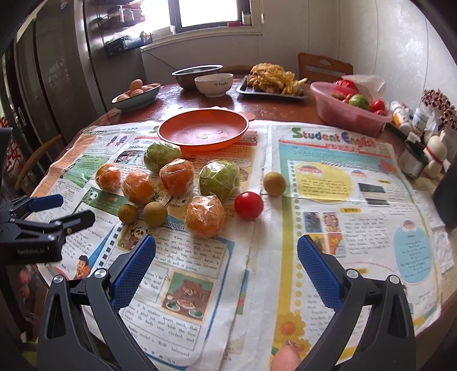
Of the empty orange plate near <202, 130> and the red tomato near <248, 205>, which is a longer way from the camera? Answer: empty orange plate
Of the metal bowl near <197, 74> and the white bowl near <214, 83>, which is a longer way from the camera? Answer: metal bowl
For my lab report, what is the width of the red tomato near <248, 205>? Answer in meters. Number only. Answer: 0.028
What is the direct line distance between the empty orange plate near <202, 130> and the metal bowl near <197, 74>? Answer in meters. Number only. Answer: 0.315
